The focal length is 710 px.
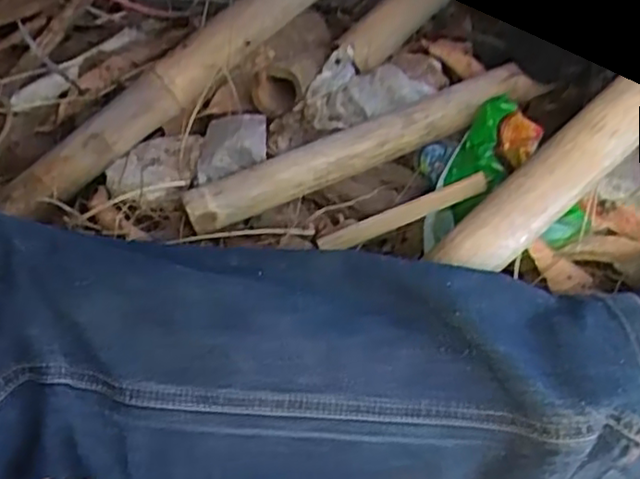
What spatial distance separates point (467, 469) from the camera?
1.316 feet

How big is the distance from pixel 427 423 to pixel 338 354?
62 mm

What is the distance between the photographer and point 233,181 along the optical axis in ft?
1.93

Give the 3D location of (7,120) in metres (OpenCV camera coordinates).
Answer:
(-0.322, -0.123, 0.733)

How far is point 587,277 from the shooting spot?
1.809 ft

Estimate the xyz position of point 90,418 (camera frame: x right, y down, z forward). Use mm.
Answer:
(-117, 91, 360)

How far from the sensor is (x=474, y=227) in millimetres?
496

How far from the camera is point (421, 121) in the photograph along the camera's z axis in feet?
2.13

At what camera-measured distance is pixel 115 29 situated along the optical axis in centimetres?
91.1

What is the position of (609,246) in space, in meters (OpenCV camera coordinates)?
(0.240, 0.006, 0.589)

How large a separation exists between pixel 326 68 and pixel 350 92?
56 millimetres

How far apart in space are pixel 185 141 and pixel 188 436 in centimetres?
36.8

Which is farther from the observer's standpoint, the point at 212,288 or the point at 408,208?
the point at 408,208

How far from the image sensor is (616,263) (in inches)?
22.96

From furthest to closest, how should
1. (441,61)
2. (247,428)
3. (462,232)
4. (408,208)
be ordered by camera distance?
(441,61) > (408,208) > (462,232) > (247,428)

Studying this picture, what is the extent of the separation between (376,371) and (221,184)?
25.6 centimetres

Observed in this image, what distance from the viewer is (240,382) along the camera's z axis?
1.222 ft

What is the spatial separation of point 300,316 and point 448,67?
48.8 centimetres

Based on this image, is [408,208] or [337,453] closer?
[337,453]

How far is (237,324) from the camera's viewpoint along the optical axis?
384mm

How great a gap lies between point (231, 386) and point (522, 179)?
10.15 inches

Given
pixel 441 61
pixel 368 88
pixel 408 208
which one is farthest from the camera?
pixel 441 61

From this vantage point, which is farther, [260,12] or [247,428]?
[260,12]
